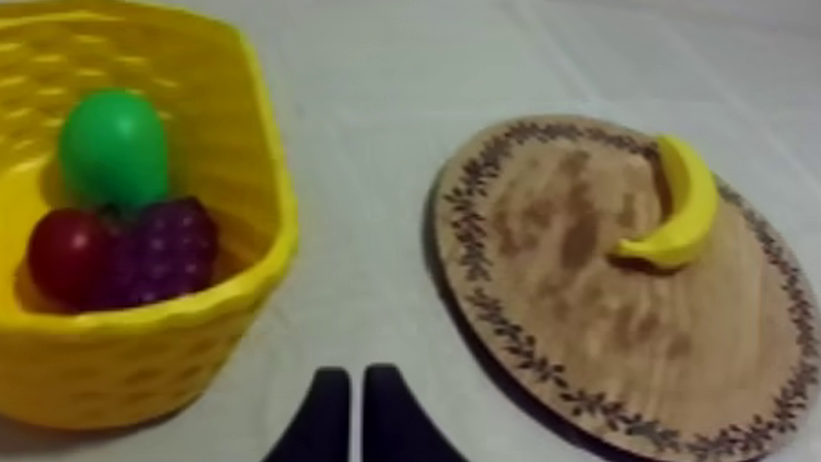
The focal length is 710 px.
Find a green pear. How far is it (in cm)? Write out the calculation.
Position in the image: (113, 146)
Edges: (114, 90), (114, 206)
Size in the image = 206 - 90 = 116 px
True size: about 6.5 cm
Distance = focal length * true size / size in the image = 710 * 6.5 / 116 = 39.8 cm
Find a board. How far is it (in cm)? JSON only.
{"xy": [642, 344], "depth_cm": 36.2}
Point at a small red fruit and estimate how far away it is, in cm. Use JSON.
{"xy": [71, 253], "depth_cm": 32.3}
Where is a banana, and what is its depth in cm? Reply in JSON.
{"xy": [682, 204], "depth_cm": 45.1}
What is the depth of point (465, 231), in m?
0.41
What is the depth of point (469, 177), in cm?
44.6
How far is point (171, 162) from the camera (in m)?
0.41
